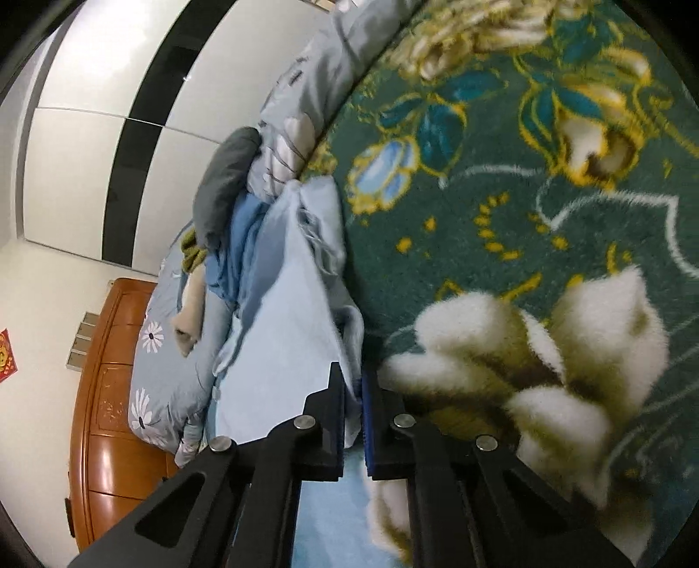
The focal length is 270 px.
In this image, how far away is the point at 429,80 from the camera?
0.144 metres

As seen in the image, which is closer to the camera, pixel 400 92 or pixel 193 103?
pixel 400 92

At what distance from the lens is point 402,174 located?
0.505 ft

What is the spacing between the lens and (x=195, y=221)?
36.0 cm

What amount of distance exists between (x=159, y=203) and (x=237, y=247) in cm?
153.8

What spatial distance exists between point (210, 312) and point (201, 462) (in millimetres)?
503

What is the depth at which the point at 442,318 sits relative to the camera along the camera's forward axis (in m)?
0.113

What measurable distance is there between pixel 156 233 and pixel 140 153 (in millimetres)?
583

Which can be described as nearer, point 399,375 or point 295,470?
point 295,470

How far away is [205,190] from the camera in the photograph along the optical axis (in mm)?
350

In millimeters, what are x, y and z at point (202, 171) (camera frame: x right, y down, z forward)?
(-885, -780, 1312)

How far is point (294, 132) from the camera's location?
274mm

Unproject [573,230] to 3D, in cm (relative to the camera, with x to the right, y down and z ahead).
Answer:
(8.0, -2.5, 6.8)

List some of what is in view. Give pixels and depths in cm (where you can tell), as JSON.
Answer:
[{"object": "grey cloth", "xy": [223, 175], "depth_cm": 35.0}, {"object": "dark green floral blanket", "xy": [524, 219], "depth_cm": 8.6}, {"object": "wooden headboard", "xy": [105, 415]}, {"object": "grey flowered duvet", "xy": [157, 372], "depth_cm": 76.7}]

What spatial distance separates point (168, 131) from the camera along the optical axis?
1.061 metres

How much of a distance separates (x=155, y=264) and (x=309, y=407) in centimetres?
206.7

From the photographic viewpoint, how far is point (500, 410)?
81mm

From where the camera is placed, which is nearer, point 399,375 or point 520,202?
point 520,202
